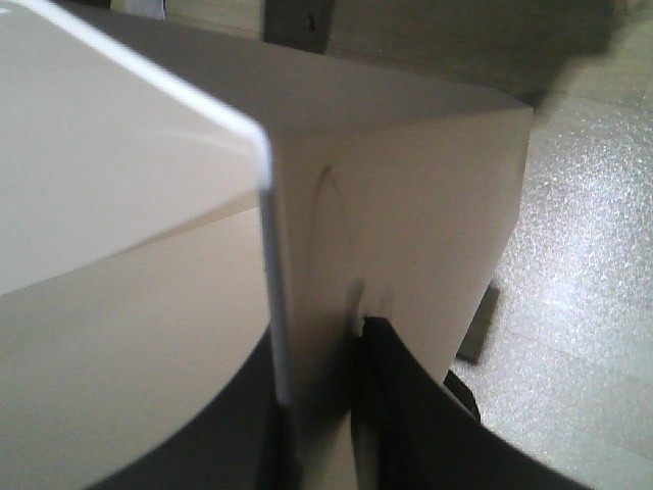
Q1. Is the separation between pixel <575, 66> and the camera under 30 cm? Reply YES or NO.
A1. NO

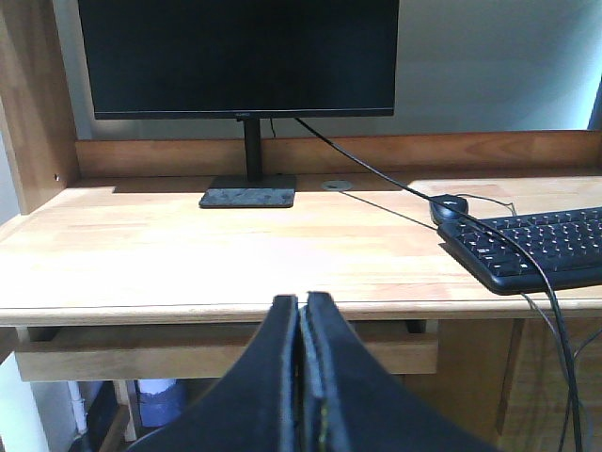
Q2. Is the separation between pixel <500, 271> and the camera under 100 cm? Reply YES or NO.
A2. YES

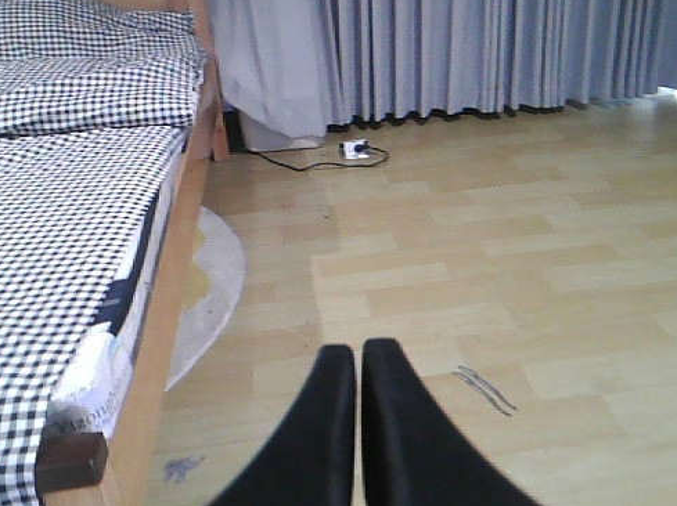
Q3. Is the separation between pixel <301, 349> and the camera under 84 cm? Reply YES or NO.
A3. NO

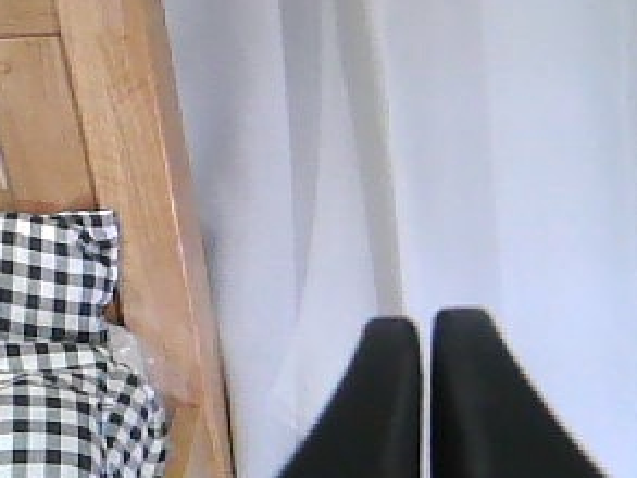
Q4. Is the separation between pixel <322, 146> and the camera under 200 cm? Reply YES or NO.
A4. YES

